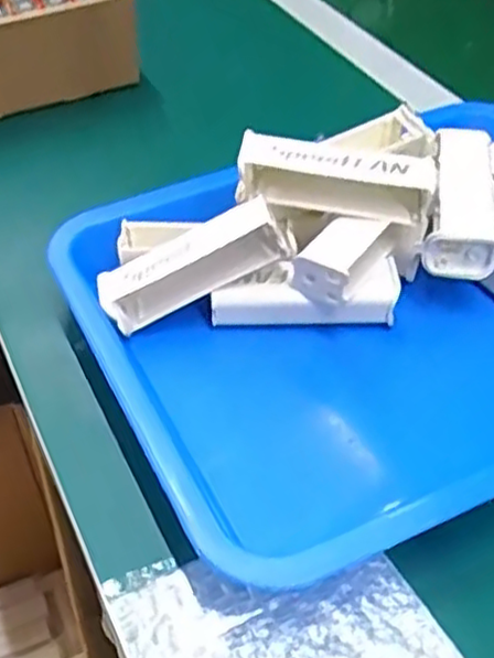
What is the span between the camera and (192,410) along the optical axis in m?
0.44

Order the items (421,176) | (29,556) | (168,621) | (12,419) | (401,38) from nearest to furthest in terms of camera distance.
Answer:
(168,621) → (421,176) → (12,419) → (401,38) → (29,556)

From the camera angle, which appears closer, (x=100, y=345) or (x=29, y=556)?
(x=100, y=345)

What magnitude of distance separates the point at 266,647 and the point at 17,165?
49.0cm

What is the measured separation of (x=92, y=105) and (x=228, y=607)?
1.490ft

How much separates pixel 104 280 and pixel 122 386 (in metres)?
0.06

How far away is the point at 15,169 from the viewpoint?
0.66 meters

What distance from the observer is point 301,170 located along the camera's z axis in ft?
1.34

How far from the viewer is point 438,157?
1.498 feet

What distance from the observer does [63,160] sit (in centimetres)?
67.1

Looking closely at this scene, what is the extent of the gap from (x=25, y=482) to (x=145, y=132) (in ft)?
1.42

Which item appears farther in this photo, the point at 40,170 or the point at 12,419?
the point at 12,419

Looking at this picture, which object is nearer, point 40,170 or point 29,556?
point 40,170

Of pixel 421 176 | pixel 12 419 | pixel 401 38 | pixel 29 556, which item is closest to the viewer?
pixel 421 176

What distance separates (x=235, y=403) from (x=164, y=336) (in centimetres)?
5.9

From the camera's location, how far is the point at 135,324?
41.5 cm

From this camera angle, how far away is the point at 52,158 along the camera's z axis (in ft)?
2.18

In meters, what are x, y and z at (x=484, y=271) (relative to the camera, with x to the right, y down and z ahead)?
(0.127, -0.031, 0.417)

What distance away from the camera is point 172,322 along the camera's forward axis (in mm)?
418

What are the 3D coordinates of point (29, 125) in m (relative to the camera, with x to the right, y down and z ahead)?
(-0.177, -0.165, 0.616)

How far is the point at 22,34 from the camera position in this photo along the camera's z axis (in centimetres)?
57.9

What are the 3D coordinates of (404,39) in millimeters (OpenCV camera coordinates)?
(177, -327, 883)

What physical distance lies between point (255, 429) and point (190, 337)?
6.9 centimetres
